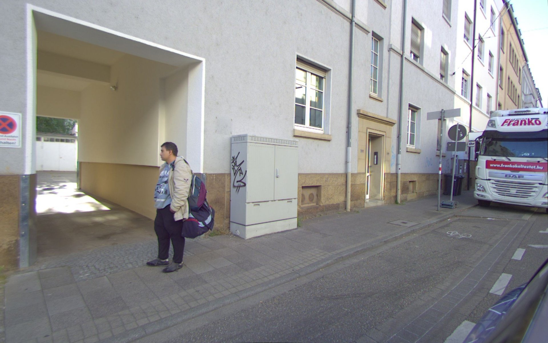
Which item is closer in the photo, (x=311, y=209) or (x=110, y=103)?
(x=311, y=209)

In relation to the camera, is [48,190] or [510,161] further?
[48,190]

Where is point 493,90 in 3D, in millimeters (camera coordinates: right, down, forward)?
(17842, -5994, 22682)

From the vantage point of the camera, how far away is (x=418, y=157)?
12134mm

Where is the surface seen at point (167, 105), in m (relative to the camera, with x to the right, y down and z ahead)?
(-2.24, -1.31, 6.17)

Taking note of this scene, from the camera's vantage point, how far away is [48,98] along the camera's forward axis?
11685mm

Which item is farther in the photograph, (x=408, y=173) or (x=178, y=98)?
(x=408, y=173)

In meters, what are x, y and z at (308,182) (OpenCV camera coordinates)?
(0.97, 0.35, 7.13)

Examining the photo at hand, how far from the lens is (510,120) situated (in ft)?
34.0

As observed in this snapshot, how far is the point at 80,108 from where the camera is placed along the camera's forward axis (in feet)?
40.7

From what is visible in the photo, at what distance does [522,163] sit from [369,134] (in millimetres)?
5340

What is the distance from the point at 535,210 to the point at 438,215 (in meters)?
5.17

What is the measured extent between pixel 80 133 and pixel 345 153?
37.4 ft

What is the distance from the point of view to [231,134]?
5547 millimetres

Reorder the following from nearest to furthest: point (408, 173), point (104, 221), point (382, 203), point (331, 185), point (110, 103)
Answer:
1. point (104, 221)
2. point (331, 185)
3. point (110, 103)
4. point (382, 203)
5. point (408, 173)

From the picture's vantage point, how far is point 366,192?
35.0ft

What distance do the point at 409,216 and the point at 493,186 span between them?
208 inches

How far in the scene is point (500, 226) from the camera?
7.36m

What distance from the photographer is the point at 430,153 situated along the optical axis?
13.2 metres

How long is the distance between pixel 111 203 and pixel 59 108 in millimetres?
6470

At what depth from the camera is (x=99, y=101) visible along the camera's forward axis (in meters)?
9.98

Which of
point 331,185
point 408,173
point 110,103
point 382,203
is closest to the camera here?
point 331,185

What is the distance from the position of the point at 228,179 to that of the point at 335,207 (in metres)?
3.73
